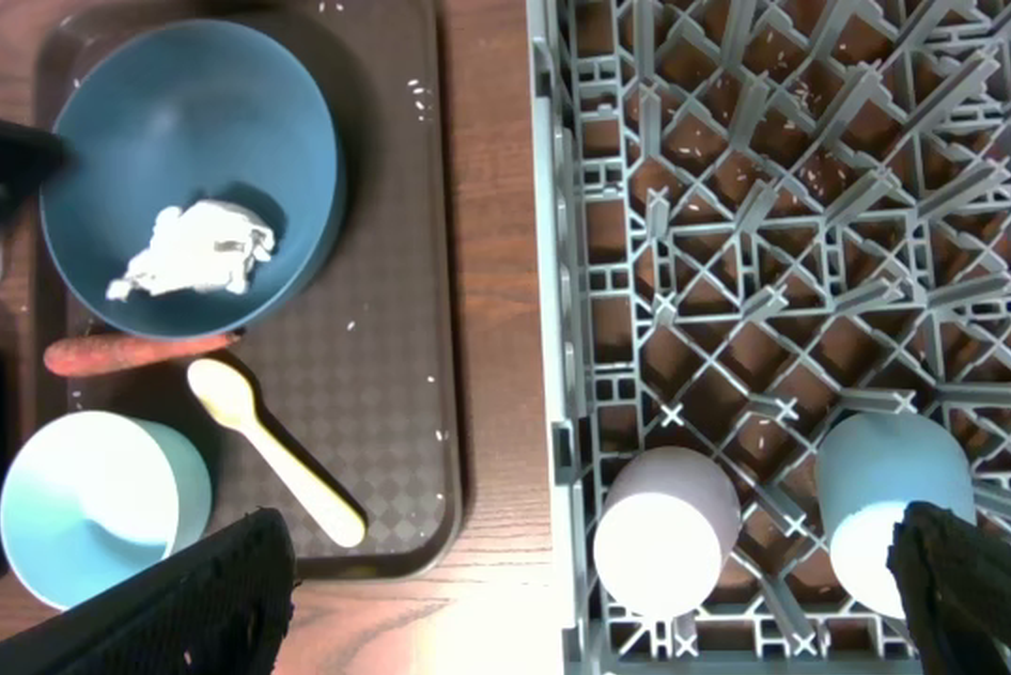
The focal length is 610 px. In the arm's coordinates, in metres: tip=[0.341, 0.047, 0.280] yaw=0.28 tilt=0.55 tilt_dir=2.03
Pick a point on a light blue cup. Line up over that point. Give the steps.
Light blue cup: pixel (108, 480)
Where the gripper would land: (634, 444)
Error right in the image ≈ -0.353 m
Error up in the image ≈ -0.029 m
Image right, in the arm's axes = (cos(yaw), sin(yaw)) = (cos(0.28), sin(0.28)) = (0.961, 0.276)
Image up, in the arm's axes = (-sin(yaw), cos(yaw)) = (-0.276, 0.961)
Move = error right × image right + error up × image up = -0.353 × (0.961, 0.276) + (-0.029) × (-0.276, 0.961) = (-0.331, -0.125) m
Goal = tip + move = (0.341, 0.047) + (-0.331, -0.125) = (0.010, -0.078) m
Length of the move = √((-0.331)² + (-0.125)²) = 0.354 m
Lined up to begin with (within 0.02 m)? 0.354 ≥ 0.02, so no
